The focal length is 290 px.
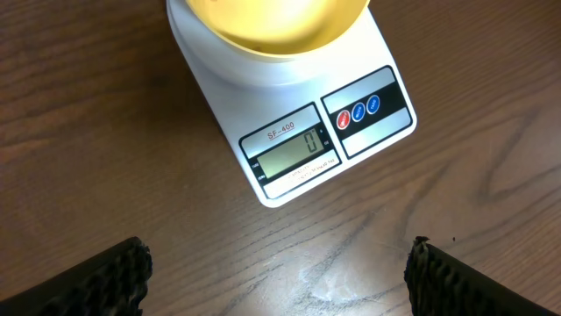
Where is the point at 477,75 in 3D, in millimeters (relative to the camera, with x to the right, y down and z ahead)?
(187, -79, 271)

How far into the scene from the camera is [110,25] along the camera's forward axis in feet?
0.744

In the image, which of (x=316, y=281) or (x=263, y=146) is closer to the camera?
(x=263, y=146)

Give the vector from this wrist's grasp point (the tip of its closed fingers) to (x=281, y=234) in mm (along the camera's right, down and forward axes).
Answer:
(0, 31, 146)

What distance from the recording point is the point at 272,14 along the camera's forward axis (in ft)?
0.661

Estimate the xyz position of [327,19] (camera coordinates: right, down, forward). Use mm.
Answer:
(32, -98, 201)

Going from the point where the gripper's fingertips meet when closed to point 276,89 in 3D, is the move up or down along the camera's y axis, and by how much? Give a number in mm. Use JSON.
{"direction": "up", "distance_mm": 86}

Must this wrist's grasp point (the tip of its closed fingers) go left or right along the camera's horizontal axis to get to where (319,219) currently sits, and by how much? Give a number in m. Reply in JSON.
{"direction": "right", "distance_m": 0.033}

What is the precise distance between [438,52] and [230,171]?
0.223 m

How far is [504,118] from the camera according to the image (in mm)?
274

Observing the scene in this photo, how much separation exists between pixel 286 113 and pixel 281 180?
52 millimetres

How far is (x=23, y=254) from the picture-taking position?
21.3 centimetres

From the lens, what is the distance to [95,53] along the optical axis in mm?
225

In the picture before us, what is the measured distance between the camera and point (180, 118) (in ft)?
0.762

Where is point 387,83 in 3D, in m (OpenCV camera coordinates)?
(0.087, -0.062, 0.236)

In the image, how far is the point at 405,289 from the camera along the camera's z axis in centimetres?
25.5

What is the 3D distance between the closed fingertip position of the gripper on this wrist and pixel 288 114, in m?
0.144

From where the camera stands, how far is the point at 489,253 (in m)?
0.268

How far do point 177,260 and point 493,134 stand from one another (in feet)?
1.015

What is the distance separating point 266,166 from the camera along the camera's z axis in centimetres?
22.2

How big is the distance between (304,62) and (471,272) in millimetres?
172

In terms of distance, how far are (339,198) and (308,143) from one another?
6.0 centimetres

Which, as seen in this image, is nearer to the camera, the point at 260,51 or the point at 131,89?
the point at 260,51

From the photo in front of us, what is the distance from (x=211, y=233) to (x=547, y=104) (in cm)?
34.6

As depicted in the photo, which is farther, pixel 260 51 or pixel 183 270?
pixel 183 270
